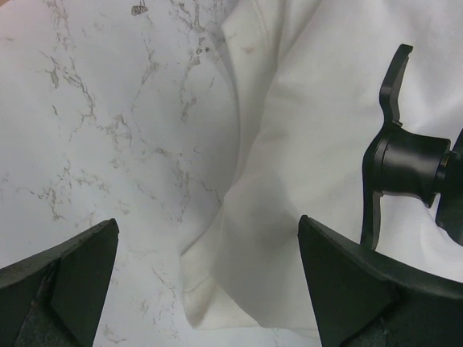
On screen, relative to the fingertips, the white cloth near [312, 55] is higher.
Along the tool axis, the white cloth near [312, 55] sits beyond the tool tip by 3 inches.
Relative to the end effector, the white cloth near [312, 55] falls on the right.
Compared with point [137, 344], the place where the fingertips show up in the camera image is higher.
